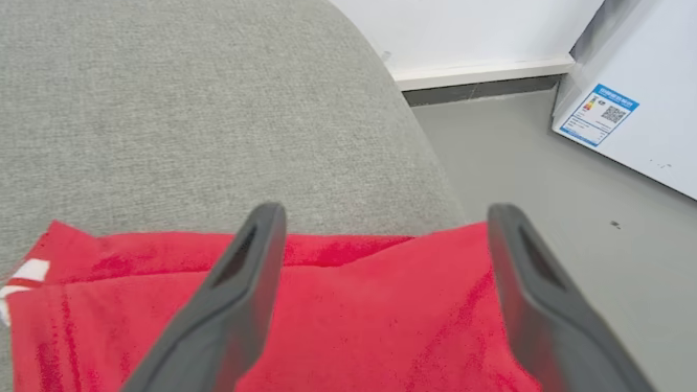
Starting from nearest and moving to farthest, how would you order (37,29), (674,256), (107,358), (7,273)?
(107,358) < (7,273) < (37,29) < (674,256)

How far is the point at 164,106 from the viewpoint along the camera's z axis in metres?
0.267

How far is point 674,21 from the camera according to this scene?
67.0 centimetres

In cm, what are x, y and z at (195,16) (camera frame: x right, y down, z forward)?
(-9.7, -11.5, 32.4)

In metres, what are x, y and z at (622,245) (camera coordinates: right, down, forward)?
(0.403, 0.071, 0.722)

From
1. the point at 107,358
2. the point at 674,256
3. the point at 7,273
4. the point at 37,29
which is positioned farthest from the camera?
the point at 674,256

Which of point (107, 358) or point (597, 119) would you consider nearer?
point (107, 358)

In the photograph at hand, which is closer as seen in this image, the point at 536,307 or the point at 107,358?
the point at 536,307

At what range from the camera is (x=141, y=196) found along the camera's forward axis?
231 millimetres

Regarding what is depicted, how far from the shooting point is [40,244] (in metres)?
0.199

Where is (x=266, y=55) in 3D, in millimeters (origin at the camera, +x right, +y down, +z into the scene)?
(-51, -88, 317)

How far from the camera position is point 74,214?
0.218 meters

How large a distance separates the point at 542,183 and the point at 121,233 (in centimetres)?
70.7

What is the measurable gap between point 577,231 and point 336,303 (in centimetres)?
61.6

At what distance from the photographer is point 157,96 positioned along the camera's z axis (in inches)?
10.63

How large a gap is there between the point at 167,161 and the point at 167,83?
56 mm

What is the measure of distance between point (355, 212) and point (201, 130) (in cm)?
8.9

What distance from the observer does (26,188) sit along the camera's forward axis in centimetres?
22.0

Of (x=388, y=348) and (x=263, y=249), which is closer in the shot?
(x=263, y=249)

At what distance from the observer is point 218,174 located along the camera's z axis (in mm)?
249

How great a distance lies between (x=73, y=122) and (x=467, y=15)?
585 mm

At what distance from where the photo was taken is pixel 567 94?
2.769ft

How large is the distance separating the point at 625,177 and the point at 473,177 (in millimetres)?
293
